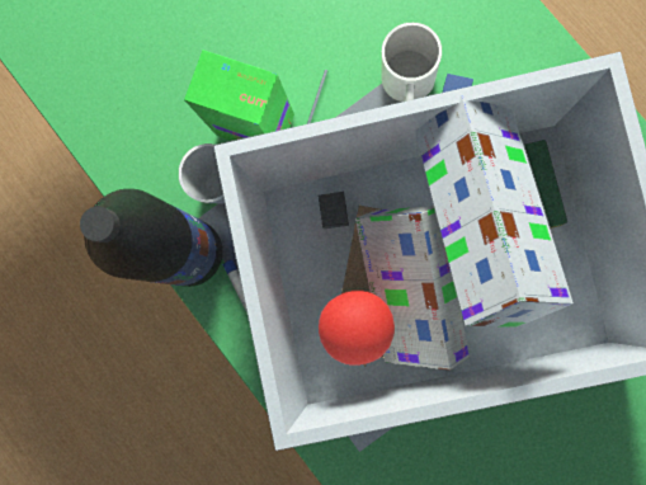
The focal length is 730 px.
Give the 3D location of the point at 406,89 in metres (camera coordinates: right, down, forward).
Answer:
(0.098, -0.179, 0.856)

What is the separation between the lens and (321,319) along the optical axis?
0.78 m

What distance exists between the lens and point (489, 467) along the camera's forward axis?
884mm

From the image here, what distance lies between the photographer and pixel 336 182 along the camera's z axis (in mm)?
926

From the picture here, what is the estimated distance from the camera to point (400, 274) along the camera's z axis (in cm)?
78.5

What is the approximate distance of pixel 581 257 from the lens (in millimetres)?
895

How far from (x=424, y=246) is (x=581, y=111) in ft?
0.78

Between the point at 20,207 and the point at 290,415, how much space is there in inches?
55.01

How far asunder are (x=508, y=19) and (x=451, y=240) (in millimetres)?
384

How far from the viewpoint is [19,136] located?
74.93 inches

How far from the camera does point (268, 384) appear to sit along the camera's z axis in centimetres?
69.3

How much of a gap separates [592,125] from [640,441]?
387 mm

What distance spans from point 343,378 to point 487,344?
183 millimetres

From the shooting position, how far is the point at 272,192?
93.1 centimetres

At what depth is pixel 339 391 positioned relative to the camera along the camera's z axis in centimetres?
90.1

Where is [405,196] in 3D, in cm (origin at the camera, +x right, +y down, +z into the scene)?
(10.4, -5.8, 91.8)

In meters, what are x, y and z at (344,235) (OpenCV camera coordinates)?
(0.027, -0.009, 0.919)
